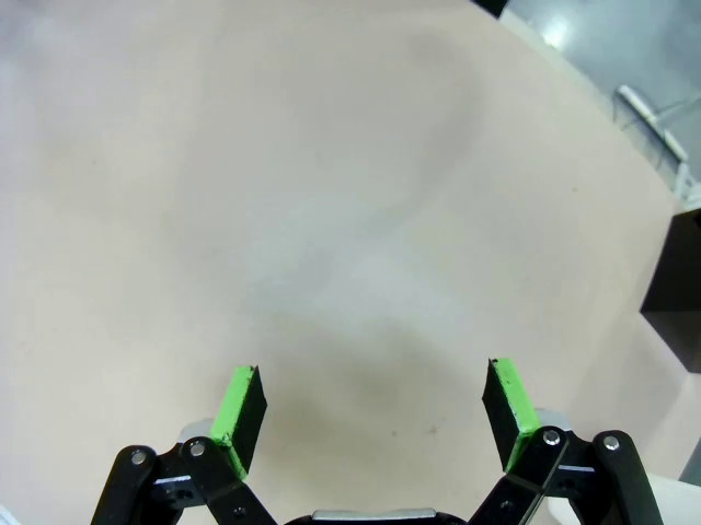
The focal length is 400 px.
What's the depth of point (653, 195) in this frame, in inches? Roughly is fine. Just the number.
12

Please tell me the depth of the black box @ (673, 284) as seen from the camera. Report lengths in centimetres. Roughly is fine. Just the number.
25

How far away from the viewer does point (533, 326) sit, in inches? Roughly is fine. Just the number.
10

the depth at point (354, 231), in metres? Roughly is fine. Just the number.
0.26

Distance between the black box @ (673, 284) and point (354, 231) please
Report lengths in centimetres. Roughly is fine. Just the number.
27

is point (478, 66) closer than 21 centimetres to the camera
No.

